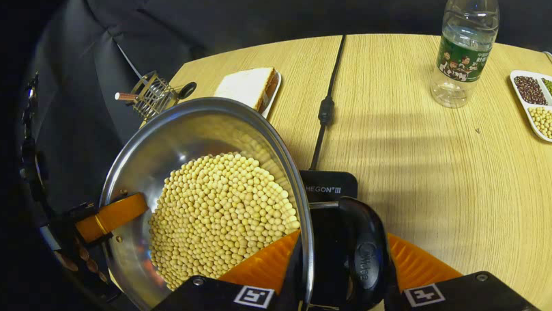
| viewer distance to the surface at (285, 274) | 91 millimeters |
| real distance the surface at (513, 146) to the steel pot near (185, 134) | 420 millimeters |
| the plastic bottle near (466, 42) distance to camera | 126 millimeters |
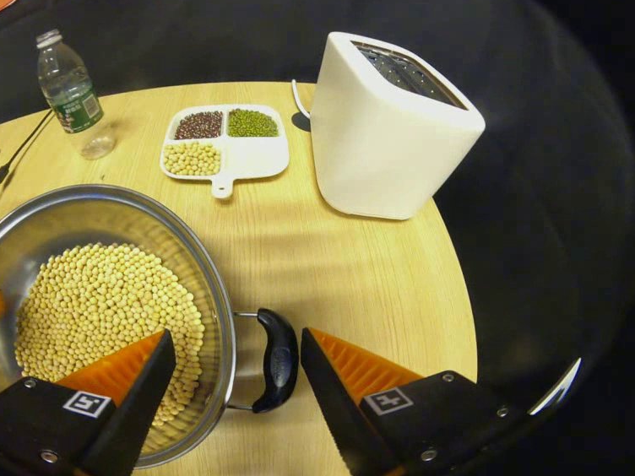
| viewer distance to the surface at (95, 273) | 185 millimeters |
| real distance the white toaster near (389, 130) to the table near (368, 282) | 155 millimeters |
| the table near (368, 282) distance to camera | 259 millimeters |
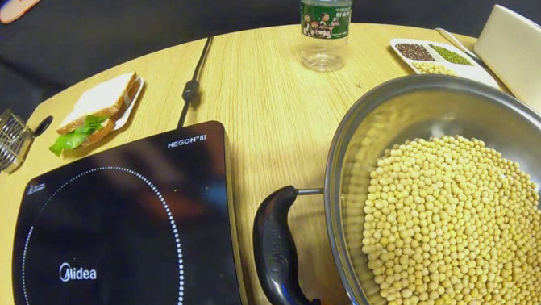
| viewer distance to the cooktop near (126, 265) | 136 millimeters |
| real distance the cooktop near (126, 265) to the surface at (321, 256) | 140 millimeters |
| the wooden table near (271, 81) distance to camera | 323 millimeters |
